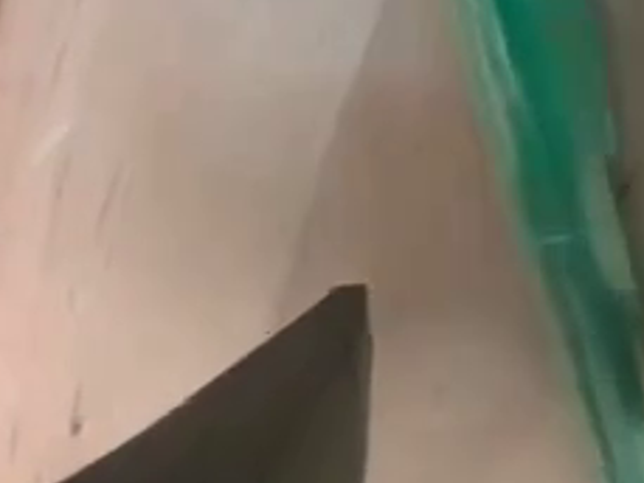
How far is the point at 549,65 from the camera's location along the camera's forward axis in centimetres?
10.2

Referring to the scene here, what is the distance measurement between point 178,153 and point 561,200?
0.05 m

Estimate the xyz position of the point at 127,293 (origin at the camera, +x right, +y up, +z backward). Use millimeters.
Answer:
(-25, -7, -125)

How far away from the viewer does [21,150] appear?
122 mm

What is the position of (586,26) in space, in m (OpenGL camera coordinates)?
(0.031, 0.025, -0.101)

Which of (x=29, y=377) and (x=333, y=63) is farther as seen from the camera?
(x=29, y=377)

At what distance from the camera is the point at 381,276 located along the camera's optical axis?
117mm

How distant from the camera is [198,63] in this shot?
0.11 m

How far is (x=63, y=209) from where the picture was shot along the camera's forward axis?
4.85 inches

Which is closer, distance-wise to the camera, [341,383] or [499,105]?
[341,383]

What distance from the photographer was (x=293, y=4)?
0.11 metres

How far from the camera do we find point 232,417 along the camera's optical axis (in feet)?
0.24

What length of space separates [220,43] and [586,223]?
4.9cm

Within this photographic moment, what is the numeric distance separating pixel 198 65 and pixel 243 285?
0.094 feet

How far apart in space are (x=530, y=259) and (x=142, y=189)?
0.164ft

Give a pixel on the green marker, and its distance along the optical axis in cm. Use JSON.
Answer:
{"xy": [569, 226], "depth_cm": 10.7}

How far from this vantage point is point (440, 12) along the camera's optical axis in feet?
0.35

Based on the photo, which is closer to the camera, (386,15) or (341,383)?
(341,383)
